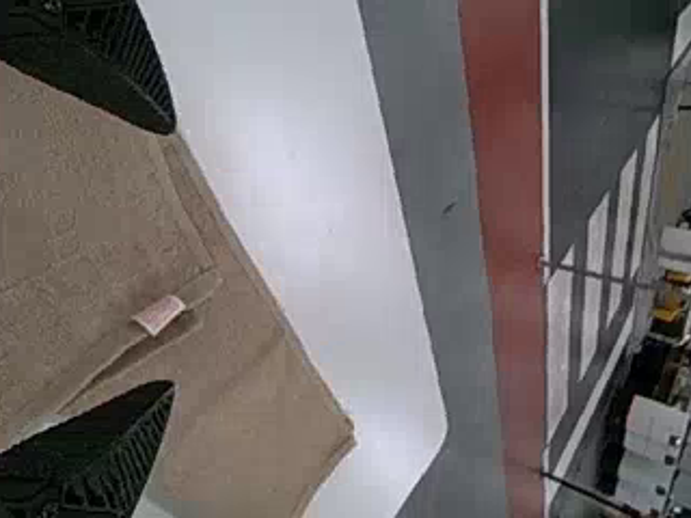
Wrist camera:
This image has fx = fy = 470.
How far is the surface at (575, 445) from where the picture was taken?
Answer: About 18.1 feet from the camera.
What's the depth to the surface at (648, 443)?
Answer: Around 21.9 feet.
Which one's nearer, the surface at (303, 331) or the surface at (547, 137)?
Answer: The surface at (303, 331), I think.
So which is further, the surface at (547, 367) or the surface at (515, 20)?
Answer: The more distant is the surface at (547, 367).
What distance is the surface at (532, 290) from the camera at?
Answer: Around 10.7 feet.
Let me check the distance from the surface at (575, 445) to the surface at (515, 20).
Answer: Around 16.7 feet.
